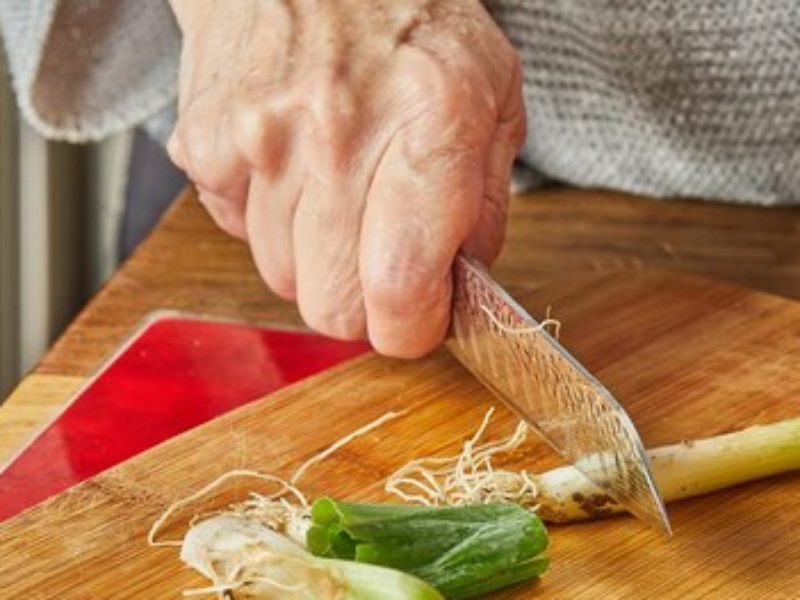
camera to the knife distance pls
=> 83.2cm
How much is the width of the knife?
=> 2.0cm
